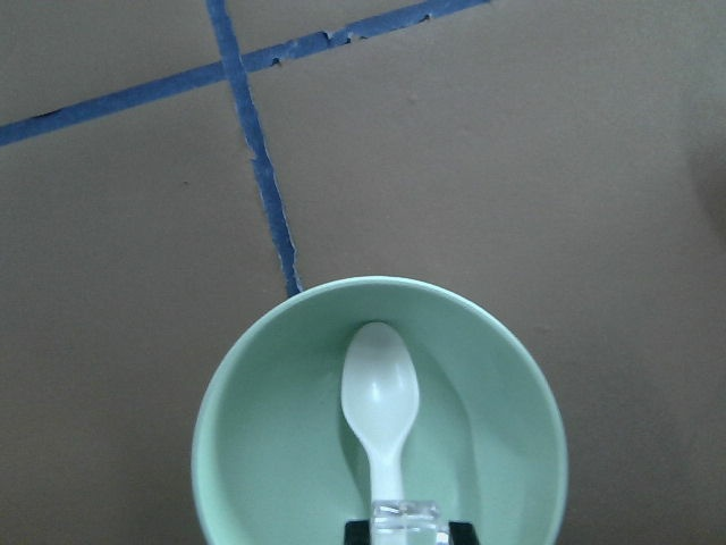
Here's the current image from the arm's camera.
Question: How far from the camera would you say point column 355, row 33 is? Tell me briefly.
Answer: It's 0.26 m away.

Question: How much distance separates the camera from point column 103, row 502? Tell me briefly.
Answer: Point column 103, row 502 sits about 0.24 m away.

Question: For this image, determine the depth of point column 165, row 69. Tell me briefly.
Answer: Depth: 0.26 m.

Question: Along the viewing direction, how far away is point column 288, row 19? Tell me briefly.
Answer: I'd estimate 0.26 m.

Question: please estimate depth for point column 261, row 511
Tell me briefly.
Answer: It's roughly 0.22 m from the lens.

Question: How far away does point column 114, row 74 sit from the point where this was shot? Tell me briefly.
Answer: That's 0.26 m.

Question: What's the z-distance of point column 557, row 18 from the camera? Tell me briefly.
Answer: 0.25 m or so.

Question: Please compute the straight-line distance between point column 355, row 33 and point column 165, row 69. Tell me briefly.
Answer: Approximately 0.09 m.

